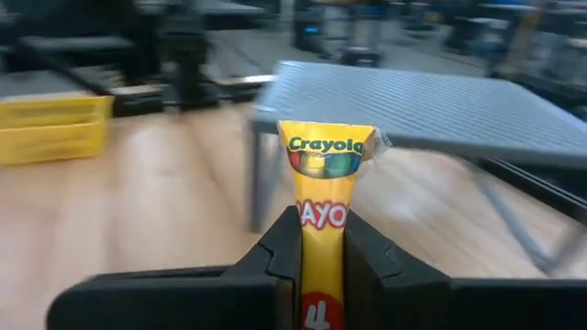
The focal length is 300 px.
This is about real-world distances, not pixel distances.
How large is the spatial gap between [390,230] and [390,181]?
107 millimetres

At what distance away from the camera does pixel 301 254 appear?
85mm

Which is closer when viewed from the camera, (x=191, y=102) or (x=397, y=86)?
(x=397, y=86)

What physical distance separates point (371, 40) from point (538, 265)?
4701mm

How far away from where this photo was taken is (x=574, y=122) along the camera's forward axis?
0.29 m

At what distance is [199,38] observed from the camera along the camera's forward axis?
21.52 inches

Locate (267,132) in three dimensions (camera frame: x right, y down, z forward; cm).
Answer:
(-2.1, -3.0, 25.5)

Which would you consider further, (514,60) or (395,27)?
(395,27)

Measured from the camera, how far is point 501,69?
105.51 inches

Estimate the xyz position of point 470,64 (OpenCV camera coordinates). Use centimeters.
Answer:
(215.3, -124.3, 356.2)

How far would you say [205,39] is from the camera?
552mm

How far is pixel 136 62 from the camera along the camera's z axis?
86.2cm

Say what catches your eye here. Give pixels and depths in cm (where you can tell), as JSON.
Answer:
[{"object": "grey mesh stand", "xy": [414, 104]}, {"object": "crayon box", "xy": [323, 228], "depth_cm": 8.7}]

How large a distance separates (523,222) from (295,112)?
0.32 metres

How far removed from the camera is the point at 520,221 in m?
0.37

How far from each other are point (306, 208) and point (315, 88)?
0.26 metres

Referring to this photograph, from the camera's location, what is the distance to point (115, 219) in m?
0.33
